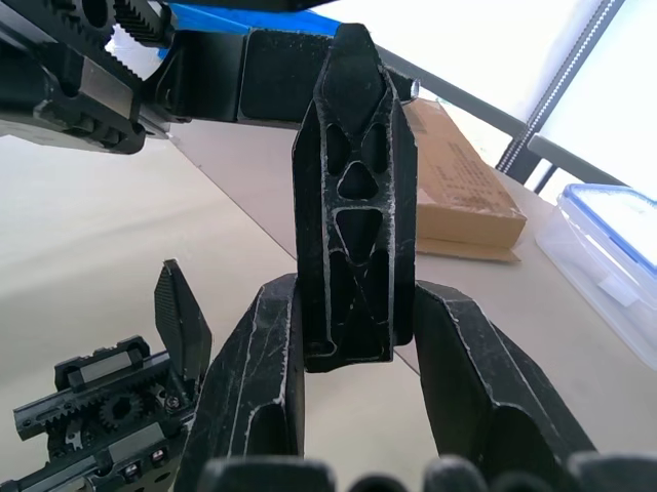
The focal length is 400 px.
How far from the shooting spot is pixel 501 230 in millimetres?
431

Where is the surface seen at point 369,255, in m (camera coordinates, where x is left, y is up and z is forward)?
(-0.008, -0.003, 0.085)

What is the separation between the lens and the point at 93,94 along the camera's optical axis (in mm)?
86

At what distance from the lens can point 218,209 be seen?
14.35 inches

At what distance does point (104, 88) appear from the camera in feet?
0.30

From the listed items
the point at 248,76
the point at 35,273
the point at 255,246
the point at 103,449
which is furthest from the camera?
the point at 255,246

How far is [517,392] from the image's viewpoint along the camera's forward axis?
2.36 inches

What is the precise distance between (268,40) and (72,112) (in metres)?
0.06

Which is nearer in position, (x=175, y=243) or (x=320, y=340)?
(x=320, y=340)

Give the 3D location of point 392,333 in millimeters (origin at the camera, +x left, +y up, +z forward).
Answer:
(-14, -20, 89)

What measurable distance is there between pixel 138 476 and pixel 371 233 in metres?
0.14

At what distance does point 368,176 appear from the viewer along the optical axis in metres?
0.09

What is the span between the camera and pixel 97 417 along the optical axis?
0.17 metres

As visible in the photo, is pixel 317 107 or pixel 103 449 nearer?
pixel 317 107

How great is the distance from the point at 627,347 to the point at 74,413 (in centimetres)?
44.9

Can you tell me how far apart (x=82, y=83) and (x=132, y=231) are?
257 mm

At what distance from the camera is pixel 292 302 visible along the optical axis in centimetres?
7.6

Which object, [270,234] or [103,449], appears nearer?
[103,449]

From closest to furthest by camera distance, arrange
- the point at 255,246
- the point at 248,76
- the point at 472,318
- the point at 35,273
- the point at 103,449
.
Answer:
the point at 472,318 < the point at 248,76 < the point at 103,449 < the point at 35,273 < the point at 255,246

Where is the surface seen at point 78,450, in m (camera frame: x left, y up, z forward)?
(0.095, -0.078, 0.150)

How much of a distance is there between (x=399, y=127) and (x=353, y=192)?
0.057ft

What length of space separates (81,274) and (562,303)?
0.43 meters

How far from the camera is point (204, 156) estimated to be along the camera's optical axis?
42.3 centimetres
